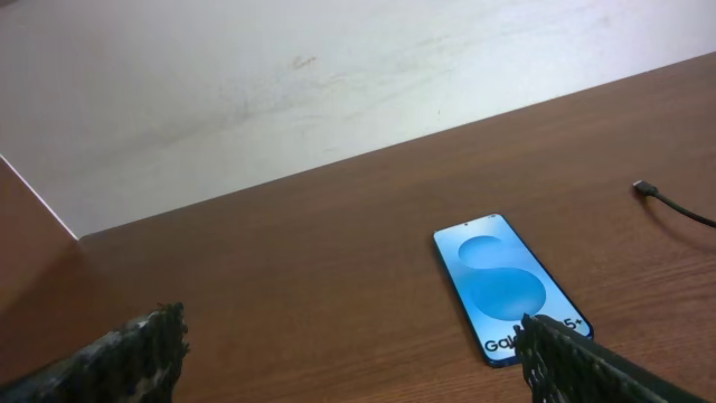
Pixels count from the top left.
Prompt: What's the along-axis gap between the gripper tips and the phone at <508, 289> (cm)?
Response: 16.1

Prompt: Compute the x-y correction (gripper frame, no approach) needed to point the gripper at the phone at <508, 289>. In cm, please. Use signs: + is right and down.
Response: (12.1, 11.9)

